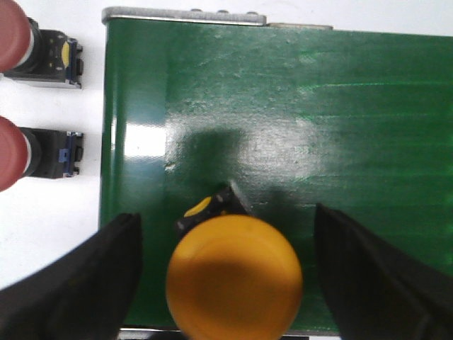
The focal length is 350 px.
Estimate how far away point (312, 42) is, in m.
0.170
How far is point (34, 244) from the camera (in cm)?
23.7
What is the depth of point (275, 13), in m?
0.239
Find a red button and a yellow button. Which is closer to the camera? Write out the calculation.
Red button: at (13, 144), depth: about 16.2 cm
Yellow button: at (235, 273), depth: about 11.0 cm
Comparison: 11.0 < 16.2
Closer to the camera: yellow button
